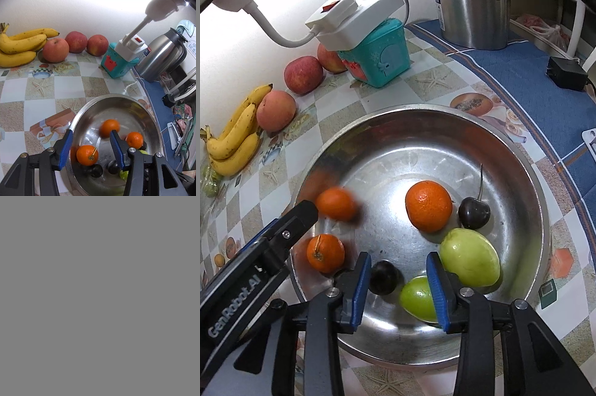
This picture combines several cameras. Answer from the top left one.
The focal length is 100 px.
distance camera the spot at 135,94

About 284 mm.

Next, the distance between the spot at 58,100 and the spot at 87,68.

About 130 mm.

I want the one farther from the camera, the spot at 100,114 or the spot at 101,154.

The spot at 100,114.

Let me know the depth of the spot at 87,68.

About 259 mm.

Of the spot at 58,100 and the spot at 141,111, is the latter farther from the camera? True or false?

True.

